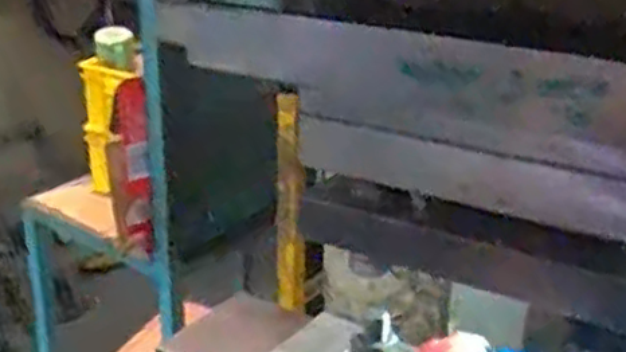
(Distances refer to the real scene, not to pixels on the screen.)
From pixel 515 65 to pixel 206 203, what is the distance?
1124mm

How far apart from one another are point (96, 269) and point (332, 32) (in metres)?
2.544

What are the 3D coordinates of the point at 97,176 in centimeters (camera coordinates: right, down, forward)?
(-38.6, 0.1, 157.8)

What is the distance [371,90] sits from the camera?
0.344 metres

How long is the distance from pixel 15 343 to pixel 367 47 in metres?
2.646

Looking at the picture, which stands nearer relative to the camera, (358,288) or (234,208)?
(358,288)

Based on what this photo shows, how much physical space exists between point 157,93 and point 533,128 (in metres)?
1.022

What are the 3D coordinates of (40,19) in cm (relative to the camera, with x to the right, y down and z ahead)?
(-86.3, -49.7, 278.3)

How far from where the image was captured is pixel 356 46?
1.089 feet

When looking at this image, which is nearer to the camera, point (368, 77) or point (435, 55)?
point (435, 55)

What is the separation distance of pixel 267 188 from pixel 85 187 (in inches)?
15.33

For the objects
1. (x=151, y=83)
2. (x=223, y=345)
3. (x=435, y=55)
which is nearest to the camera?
(x=435, y=55)

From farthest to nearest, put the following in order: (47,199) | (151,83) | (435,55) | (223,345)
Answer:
1. (47,199)
2. (151,83)
3. (223,345)
4. (435,55)

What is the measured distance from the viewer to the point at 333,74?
13.66 inches

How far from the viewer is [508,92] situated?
11.85 inches

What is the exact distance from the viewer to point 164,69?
1.258 meters

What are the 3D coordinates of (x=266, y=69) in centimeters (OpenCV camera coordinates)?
(-1.8, -4.2, 34.8)

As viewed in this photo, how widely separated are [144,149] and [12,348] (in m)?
1.651

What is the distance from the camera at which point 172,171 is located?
1.343 m

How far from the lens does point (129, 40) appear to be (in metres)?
1.528

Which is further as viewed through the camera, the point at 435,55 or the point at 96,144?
the point at 96,144

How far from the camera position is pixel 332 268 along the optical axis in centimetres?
107.4

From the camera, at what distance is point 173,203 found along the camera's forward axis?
1.369 meters
